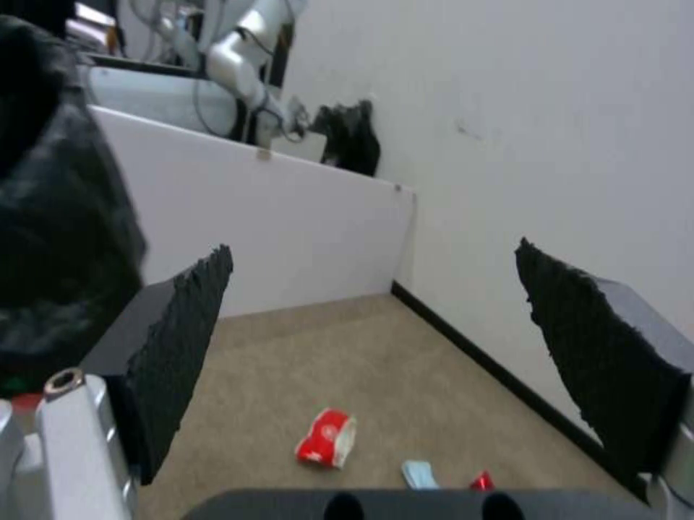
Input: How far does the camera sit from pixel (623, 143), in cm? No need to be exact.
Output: Its depth is about 115 centimetres.
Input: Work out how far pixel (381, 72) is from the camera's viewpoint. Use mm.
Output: I'd estimate 1792 millimetres.
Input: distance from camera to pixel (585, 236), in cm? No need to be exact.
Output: The depth is 122 centimetres.
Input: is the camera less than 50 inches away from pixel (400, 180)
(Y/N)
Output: N.
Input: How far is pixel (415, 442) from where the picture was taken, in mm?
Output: 941 millimetres, roughly.
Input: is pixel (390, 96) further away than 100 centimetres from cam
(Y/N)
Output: Y.
